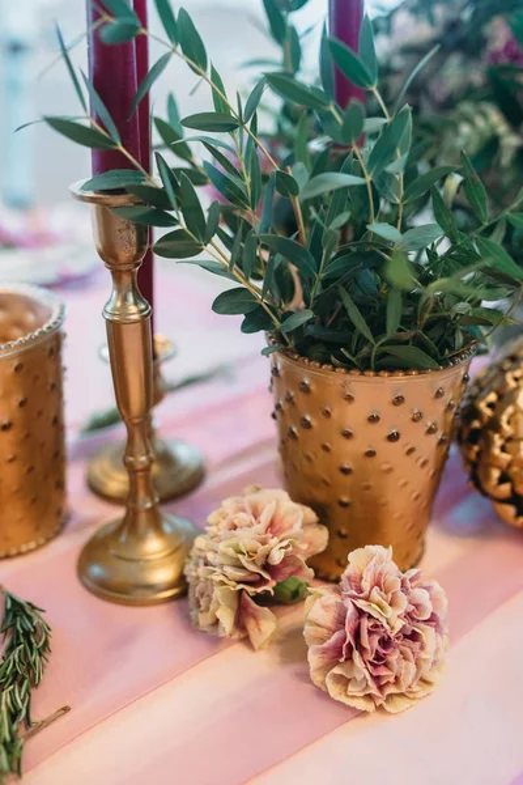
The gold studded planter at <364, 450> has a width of 87 mm.
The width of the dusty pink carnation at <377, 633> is 57 mm.
